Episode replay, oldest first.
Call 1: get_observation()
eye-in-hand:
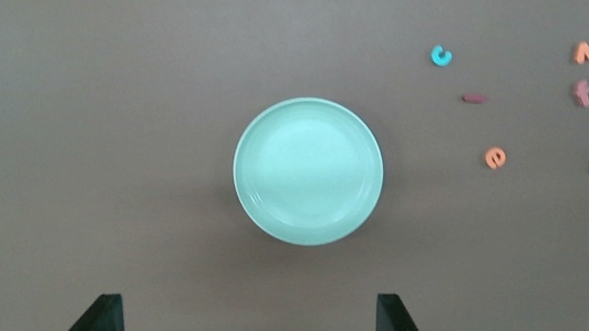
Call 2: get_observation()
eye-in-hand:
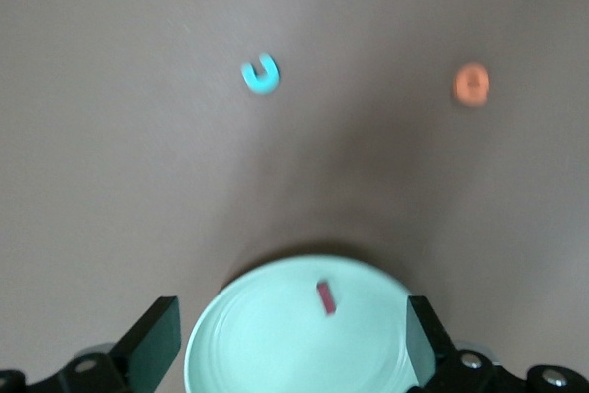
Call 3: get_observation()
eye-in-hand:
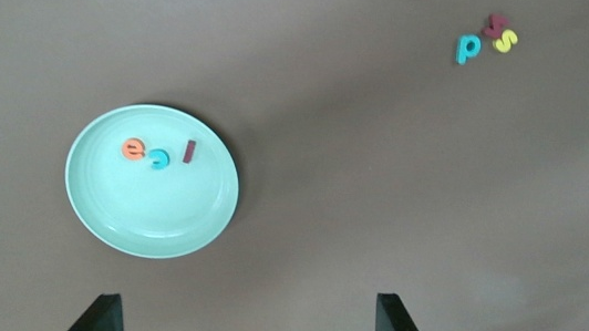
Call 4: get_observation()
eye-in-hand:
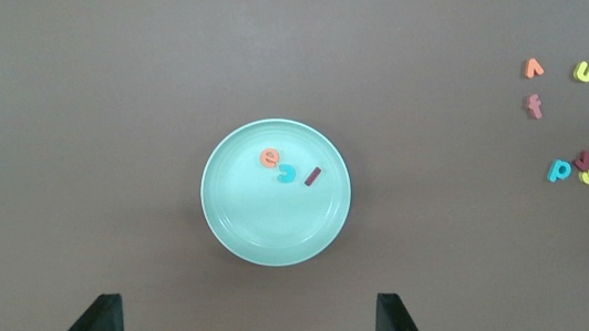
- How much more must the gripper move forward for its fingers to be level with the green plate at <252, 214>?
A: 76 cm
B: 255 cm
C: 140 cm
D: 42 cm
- D
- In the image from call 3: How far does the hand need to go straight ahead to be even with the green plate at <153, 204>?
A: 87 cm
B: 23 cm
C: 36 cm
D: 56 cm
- C
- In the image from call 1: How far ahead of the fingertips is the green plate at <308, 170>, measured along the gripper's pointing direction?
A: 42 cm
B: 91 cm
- A
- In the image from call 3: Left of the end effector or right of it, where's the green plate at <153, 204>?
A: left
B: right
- A
